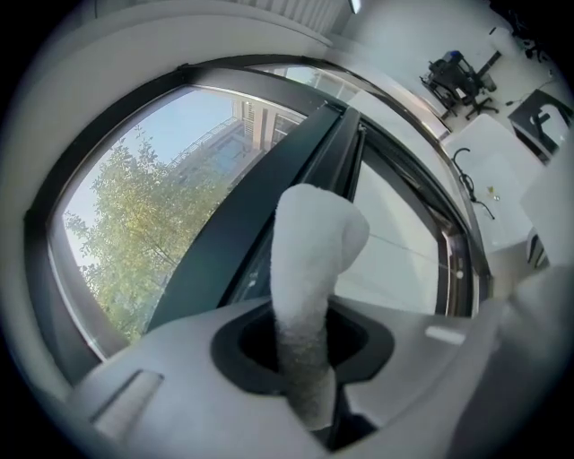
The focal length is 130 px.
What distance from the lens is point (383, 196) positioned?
1.255 ft

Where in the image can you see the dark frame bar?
(261, 207)

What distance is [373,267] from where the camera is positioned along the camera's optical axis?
27.7 centimetres

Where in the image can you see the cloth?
(308, 261)

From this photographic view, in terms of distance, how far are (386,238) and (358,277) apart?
0.499 feet

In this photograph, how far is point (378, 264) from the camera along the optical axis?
0.284 meters

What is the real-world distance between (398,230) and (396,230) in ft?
0.039

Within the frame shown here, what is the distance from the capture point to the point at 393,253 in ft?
1.037

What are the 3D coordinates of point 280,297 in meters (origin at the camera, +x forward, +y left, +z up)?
(0.076, 0.007, -0.042)

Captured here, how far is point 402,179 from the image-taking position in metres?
0.390

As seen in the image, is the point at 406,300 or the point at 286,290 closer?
the point at 286,290

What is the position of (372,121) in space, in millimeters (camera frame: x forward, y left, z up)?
(331, -260, 338)

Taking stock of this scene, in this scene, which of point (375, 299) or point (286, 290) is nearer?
point (286, 290)

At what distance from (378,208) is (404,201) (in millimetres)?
211

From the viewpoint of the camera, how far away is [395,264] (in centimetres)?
30.6

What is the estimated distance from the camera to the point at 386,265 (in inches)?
11.48

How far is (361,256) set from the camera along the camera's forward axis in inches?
10.91
